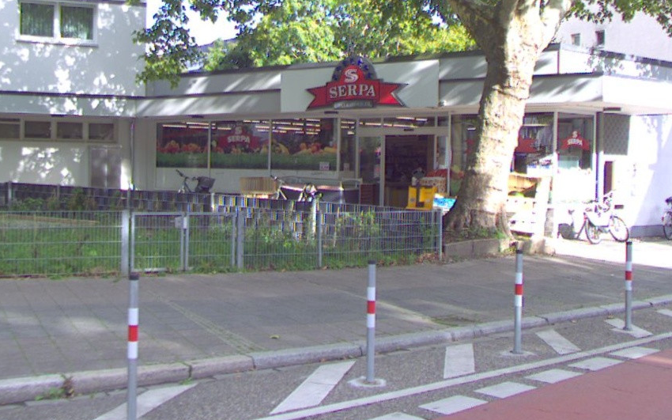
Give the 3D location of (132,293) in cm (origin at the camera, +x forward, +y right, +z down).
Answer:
(910, -240, 95)

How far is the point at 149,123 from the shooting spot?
81.4ft

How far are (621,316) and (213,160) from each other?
16.0 m

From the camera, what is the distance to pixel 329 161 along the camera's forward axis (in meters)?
21.7

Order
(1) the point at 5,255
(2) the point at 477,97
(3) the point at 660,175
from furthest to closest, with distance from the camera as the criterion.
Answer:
(3) the point at 660,175
(2) the point at 477,97
(1) the point at 5,255

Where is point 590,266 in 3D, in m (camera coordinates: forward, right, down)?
(13.54, 4.08, 0.88)

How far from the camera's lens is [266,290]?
9.85 meters

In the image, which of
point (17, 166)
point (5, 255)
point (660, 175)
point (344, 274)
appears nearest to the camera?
point (5, 255)

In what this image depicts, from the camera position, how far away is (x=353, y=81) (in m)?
18.7

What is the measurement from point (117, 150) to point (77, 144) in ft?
4.40

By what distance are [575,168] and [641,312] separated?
9.35 meters

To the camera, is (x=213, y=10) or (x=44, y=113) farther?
(x=44, y=113)

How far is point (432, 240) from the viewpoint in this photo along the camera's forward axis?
13.5 metres

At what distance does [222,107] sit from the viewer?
69.2 ft

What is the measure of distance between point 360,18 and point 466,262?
5452 cm

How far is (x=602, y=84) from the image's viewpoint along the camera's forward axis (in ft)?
53.2

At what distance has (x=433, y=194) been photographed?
19736 mm

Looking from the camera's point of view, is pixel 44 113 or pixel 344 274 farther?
pixel 44 113

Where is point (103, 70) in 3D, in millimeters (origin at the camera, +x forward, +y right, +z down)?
(24017, -7372, -4256)

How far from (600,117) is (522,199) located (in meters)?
3.22

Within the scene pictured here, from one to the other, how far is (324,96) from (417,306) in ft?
34.6

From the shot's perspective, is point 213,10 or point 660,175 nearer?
point 213,10

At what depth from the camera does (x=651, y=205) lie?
21.3 meters
